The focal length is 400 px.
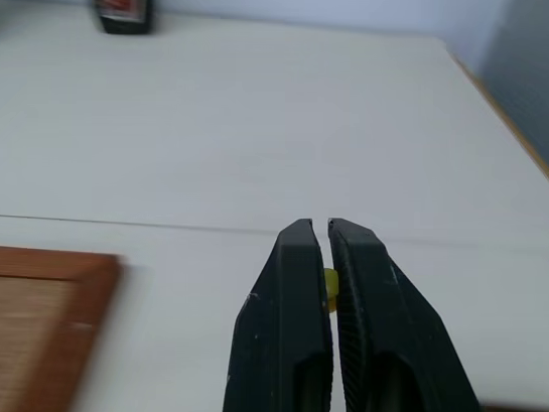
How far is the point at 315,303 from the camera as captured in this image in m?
0.066

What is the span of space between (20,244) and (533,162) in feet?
1.298

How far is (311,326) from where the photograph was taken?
0.203ft

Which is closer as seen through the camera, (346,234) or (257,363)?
(257,363)

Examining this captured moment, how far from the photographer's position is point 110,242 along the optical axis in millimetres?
228

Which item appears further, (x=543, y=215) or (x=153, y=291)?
(x=543, y=215)

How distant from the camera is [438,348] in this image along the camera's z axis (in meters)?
0.061

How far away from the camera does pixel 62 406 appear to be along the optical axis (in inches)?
6.19

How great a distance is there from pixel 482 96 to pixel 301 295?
45.7cm

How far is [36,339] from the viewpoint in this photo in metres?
0.174

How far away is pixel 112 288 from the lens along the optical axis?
0.665 feet

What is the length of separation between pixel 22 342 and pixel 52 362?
1.8cm

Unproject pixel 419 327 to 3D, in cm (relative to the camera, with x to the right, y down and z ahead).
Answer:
(2.3, 2.0, 6.4)

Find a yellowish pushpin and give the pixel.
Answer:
(330,289)

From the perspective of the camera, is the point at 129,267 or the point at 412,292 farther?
the point at 129,267

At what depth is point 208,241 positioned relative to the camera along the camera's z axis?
236 mm

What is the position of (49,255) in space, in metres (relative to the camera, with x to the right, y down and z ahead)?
(-0.118, 0.026, 0.208)
